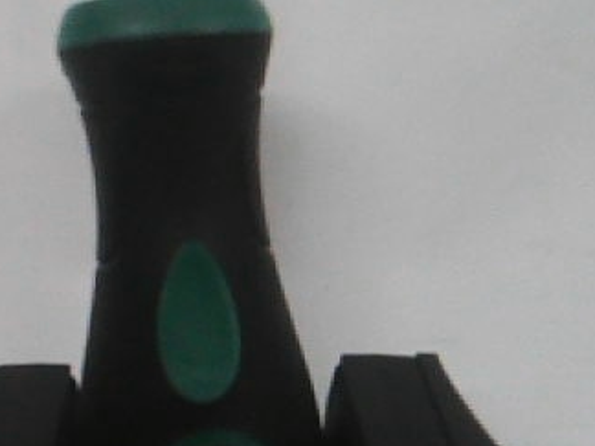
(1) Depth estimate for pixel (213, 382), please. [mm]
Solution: 98 millimeters
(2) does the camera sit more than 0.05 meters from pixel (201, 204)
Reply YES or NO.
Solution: YES
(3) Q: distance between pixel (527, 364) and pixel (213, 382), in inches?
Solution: 3.2 inches
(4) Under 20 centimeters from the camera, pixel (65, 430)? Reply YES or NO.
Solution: YES
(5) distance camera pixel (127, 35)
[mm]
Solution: 100 millimeters
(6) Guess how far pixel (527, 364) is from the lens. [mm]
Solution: 163 millimeters
